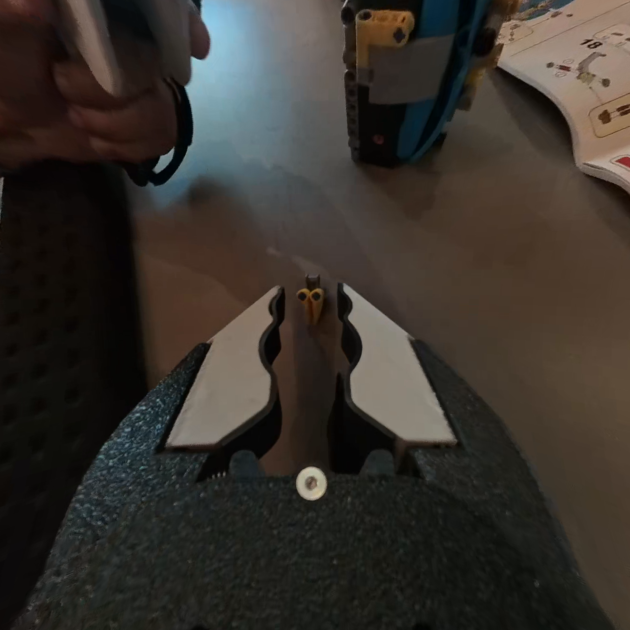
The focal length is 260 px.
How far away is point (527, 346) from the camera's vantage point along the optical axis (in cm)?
13.8

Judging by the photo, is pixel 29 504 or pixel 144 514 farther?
pixel 29 504

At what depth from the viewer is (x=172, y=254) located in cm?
19.5

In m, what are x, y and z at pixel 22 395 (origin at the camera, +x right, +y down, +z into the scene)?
(-0.177, 0.049, 0.160)

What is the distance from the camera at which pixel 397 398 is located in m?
0.073

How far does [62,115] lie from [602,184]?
320 mm

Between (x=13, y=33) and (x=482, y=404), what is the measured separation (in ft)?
0.787

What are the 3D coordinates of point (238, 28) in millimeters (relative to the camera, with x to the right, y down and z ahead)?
(-72, -270, 249)

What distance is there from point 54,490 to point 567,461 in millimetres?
257

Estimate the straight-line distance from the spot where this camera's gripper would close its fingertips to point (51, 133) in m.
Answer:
0.196

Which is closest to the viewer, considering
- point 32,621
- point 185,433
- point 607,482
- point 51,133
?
point 32,621

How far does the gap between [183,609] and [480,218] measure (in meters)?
0.198

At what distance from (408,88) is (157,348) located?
0.205 metres

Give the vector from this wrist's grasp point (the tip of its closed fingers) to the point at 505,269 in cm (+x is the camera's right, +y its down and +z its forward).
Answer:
(10.9, -1.1, -0.2)

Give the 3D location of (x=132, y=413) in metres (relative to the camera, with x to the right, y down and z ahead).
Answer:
(-0.048, 0.026, 0.069)

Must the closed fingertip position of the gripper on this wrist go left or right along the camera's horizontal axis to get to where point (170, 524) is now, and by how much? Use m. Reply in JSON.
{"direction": "left", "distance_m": 0.024}

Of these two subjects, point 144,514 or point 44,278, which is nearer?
point 144,514

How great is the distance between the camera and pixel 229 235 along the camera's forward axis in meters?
0.190

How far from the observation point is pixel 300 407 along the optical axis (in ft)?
0.494

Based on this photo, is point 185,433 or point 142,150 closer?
point 185,433

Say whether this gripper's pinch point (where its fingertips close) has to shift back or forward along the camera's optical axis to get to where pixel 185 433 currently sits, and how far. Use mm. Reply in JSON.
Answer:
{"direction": "back", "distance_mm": 88}

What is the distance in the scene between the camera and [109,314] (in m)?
0.171

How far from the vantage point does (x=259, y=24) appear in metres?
0.245

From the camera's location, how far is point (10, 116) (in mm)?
157

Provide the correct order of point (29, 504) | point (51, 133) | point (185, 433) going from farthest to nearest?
point (51, 133), point (29, 504), point (185, 433)

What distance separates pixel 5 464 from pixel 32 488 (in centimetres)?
2.5

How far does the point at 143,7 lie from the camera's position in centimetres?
10.4
